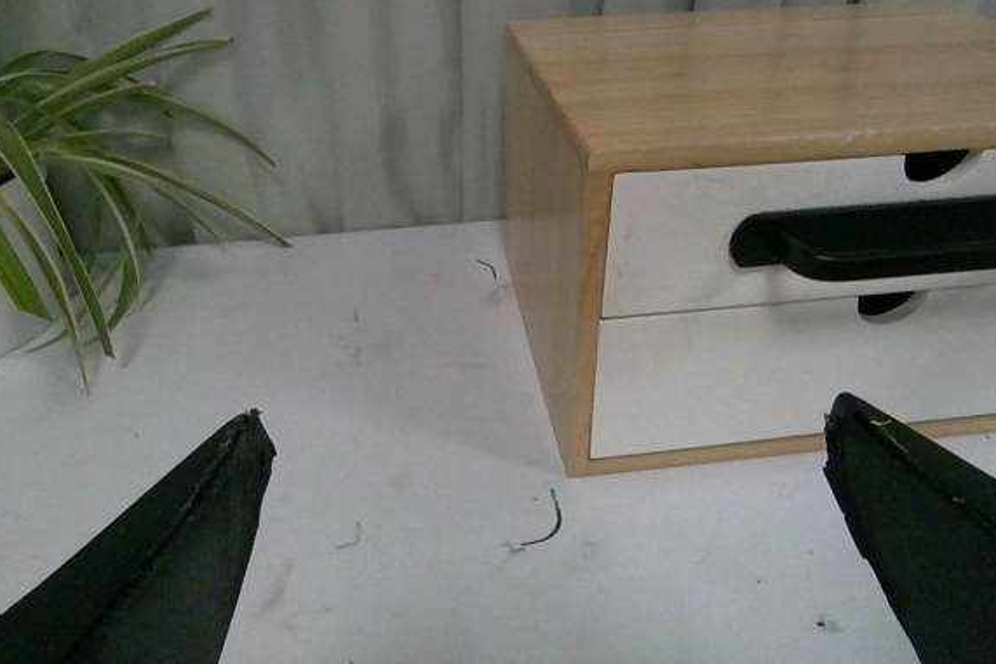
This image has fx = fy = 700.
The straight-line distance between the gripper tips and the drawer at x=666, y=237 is 24.1 centimetres.
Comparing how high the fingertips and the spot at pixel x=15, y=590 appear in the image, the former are higher.
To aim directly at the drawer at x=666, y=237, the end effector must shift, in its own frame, down.
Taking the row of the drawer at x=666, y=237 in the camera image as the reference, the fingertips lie below it.
